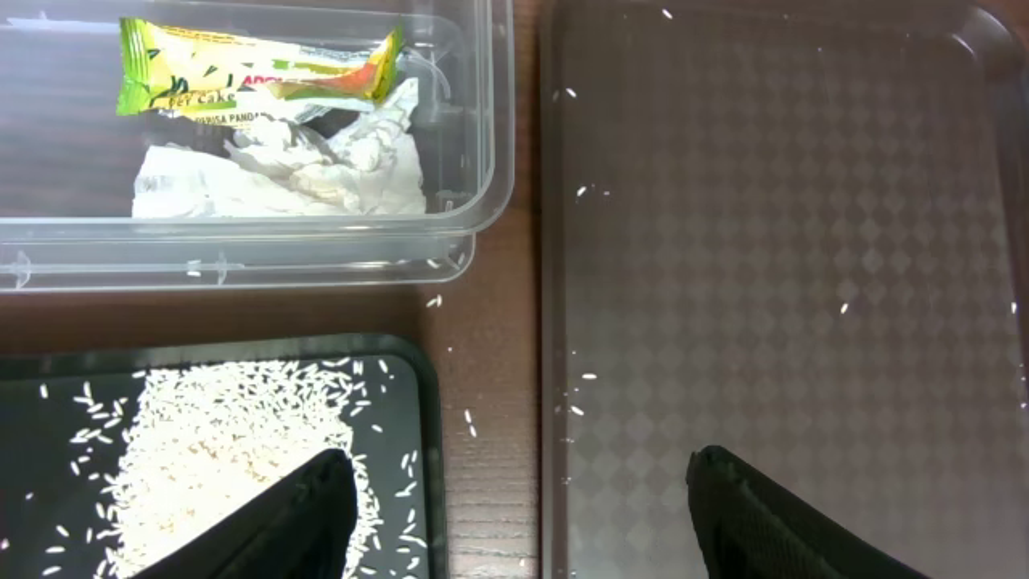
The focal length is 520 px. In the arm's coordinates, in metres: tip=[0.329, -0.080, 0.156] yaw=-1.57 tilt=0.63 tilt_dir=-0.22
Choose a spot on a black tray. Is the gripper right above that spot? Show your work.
Black tray: at (412, 386)
Going straight down, the gripper lands at: (464, 409)
Gap right in the picture ~ -0.026 m
Gap up in the picture ~ 0.011 m
Picture right, in the arm's axes = (cos(yaw), sin(yaw)) = (cos(-1.57), sin(-1.57)) = (0.001, -1.000)
Picture up, in the arm's axes = (-sin(yaw), cos(yaw)) = (1.000, 0.001)
Move = gap right * picture right + gap up * picture up = -0.026 * (0.001, -1.000) + 0.011 * (1.000, 0.001) = (0.011, 0.026) m
New position = tip + move = (0.329, -0.080) + (0.011, 0.026) = (0.340, -0.054) m
Distance to move = sqrt(0.011**2 + 0.026**2) = 0.028 m
Lined up (within 0.02 m)? 0.028 >= 0.02, so no
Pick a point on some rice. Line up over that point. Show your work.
Rice: at (195, 451)
Going straight down, the gripper lands at: (464, 409)
Gap right in the picture ~ -0.121 m
Gap up in the picture ~ -0.019 m
Picture right, in the arm's axes = (cos(yaw), sin(yaw)) = (cos(-1.57), sin(-1.57)) = (0.001, -1.000)
Picture up, in the arm's axes = (-sin(yaw), cos(yaw)) = (1.000, 0.001)
Move = gap right * picture right + gap up * picture up = -0.121 * (0.001, -1.000) + (-0.019) * (1.000, 0.001) = (-0.019, 0.121) m
New position = tip + move = (0.329, -0.080) + (-0.019, 0.121) = (0.310, 0.041) m
Distance to move = sqrt((-0.019)**2 + 0.121**2) = 0.122 m
Lined up before moving (within 0.02 m)? 0.122 >= 0.02, so no
